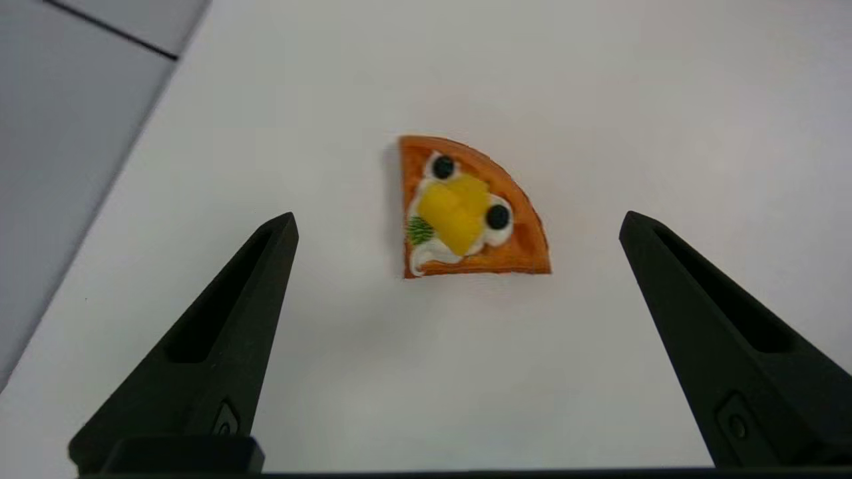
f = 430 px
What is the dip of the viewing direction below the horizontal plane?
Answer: 78°
